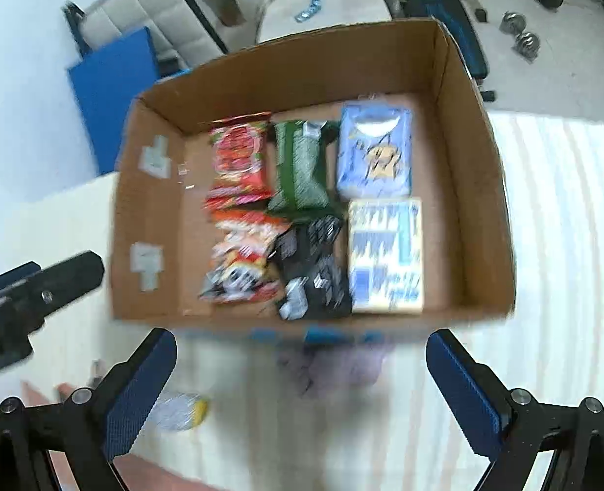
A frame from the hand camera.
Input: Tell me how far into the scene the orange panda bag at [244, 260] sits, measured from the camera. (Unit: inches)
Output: Estimated at 11.2 inches.
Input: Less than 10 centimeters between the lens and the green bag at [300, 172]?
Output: nope
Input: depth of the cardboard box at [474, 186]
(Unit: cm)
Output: Roughly 21.6 centimeters from the viewpoint.
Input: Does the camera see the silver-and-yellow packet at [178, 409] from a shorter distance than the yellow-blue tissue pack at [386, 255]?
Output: nope
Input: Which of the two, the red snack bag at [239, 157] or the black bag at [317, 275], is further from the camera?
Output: The red snack bag is further away.
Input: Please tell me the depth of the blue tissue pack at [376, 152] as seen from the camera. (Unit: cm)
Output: The camera is 27.6 centimeters from the blue tissue pack at [376, 152].
